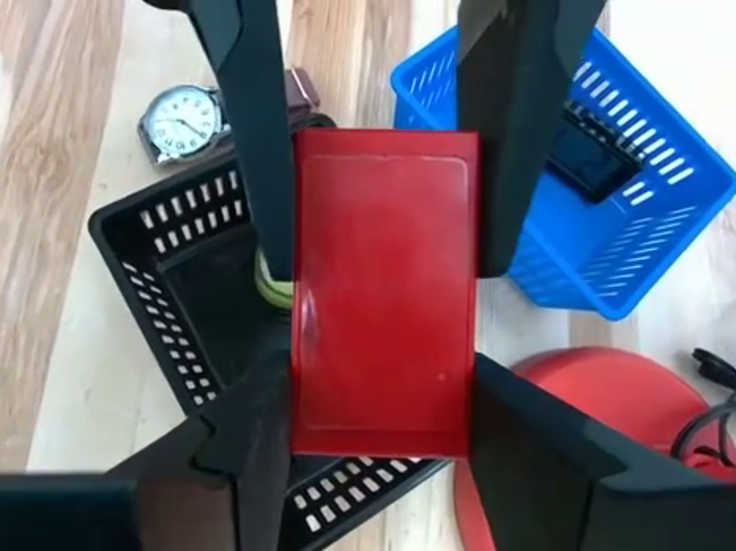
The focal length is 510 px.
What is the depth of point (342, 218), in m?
0.095
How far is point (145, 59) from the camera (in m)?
0.280
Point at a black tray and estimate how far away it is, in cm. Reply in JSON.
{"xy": [178, 276], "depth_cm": 25.3}
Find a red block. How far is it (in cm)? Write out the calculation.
Position in the image: (385, 292)
Edges: (382, 455), (387, 129)
Size in pixels = sqrt((387 - 382)^2 + (455 - 129)^2) = 326 px
True size: about 6.0 cm
Distance = focal length * true size / size in pixels = 510 * 6.0 / 326 = 9.4 cm
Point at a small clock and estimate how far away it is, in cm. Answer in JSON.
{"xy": [174, 117], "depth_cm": 26.3}
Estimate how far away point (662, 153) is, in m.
0.273
